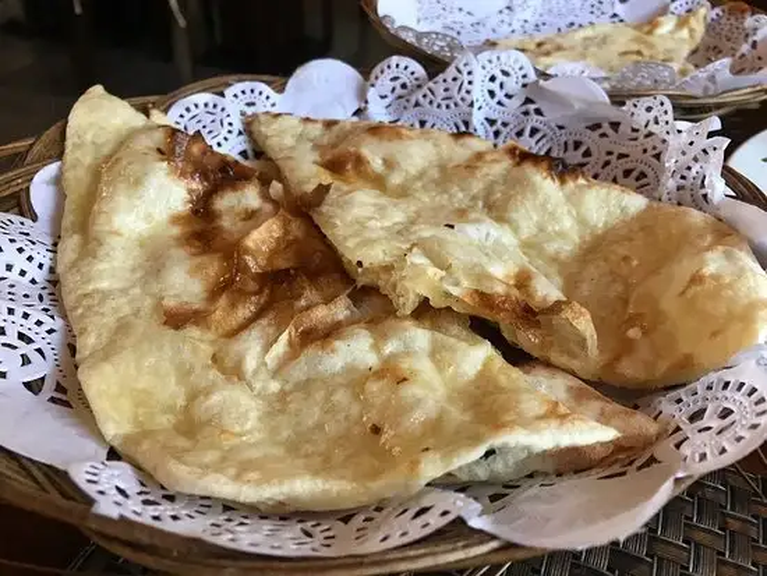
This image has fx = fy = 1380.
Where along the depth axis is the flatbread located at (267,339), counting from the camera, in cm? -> Approx. 46.8 cm.
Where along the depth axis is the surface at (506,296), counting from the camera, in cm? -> Approx. 46.9 cm.
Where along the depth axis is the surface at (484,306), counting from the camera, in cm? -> Approx. 46.5 cm.
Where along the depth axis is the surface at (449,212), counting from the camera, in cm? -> Approx. 52.0 cm.
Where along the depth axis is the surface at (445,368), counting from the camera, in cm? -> Approx. 45.3 cm.
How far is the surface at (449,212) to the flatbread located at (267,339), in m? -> Approx. 0.095 m.
